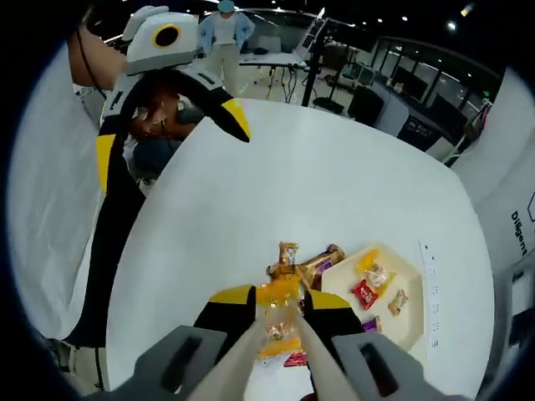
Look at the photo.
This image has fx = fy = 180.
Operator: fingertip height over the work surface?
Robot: 10.9cm
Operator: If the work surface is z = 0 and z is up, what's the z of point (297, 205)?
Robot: 0.0cm
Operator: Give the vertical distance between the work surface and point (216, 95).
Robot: 17.3cm
